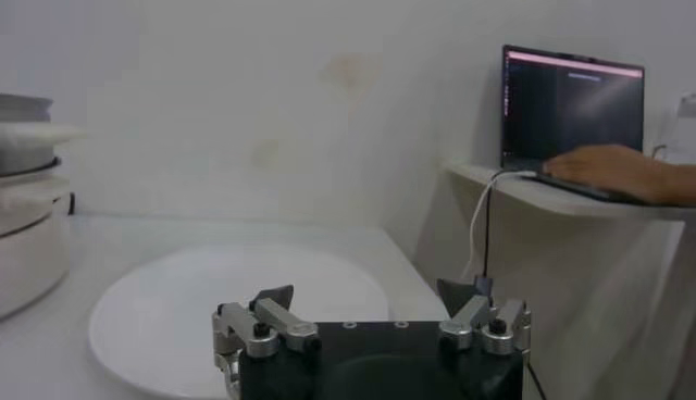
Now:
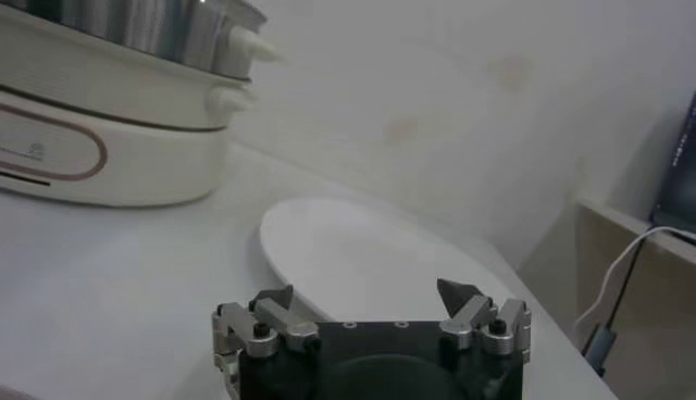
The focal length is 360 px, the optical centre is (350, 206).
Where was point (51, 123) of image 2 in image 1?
out of view
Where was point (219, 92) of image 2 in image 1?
[3, 195]
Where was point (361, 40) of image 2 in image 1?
[194, 81]
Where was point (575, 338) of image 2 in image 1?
hidden
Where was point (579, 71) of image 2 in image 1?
[403, 54]
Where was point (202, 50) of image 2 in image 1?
out of view
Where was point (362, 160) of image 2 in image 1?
[237, 192]
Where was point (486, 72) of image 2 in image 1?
[322, 78]
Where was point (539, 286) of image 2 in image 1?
[441, 252]
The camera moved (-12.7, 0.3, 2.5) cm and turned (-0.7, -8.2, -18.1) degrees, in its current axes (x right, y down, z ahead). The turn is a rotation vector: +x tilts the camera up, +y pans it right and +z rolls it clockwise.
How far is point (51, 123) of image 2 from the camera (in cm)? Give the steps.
In image 1: out of view, so can't triangulate
Estimated depth ≈ 28.4 cm
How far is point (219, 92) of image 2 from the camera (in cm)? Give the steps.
In image 1: (3, 195)
Lens distortion: small
Without the rotation = (3, 195) rotated by (0.7, 8.2, 18.1) degrees = (108, 104)
Shift in x = 108 − 219 = -111 px
Pixels from centre = 108 − 350 = -242 px
Depth = (focal length × move right − pixels from centre × move ahead) ÷ shift = (360 × (-12.7) − (-242) × 2.5) ÷ (-111) = (-4572 − (-605)) ÷ (-111) = -3967 ÷ (-111) = 35.7 cm
